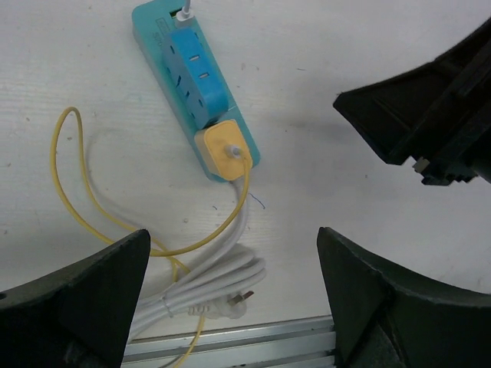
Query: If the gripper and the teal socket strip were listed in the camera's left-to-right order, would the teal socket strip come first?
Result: Yes
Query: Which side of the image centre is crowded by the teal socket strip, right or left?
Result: Left
